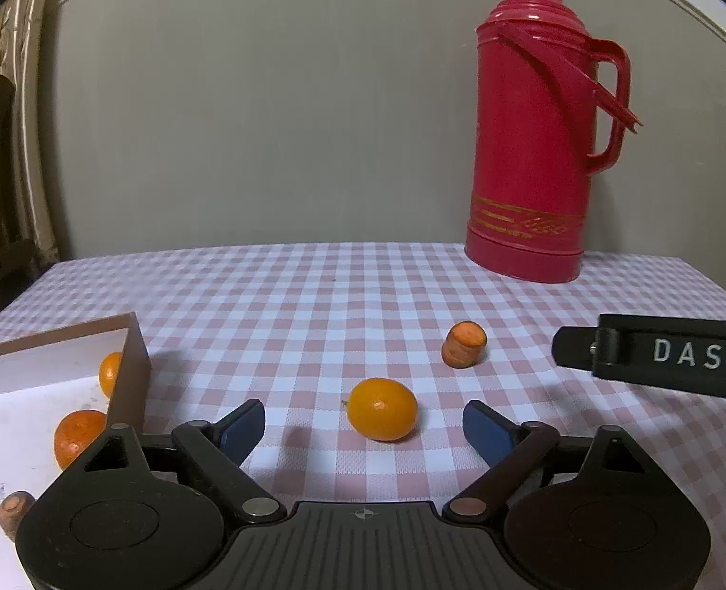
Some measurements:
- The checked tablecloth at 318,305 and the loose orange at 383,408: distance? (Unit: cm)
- 16.0 centimeters
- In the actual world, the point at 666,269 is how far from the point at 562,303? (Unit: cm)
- 31.4 centimeters
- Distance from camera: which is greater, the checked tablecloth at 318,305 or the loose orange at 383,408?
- the checked tablecloth
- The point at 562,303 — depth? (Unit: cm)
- 31.3 centimeters
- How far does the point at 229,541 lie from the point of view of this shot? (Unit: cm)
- 4.8 centimeters
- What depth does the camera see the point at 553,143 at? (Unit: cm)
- 29.5 centimeters
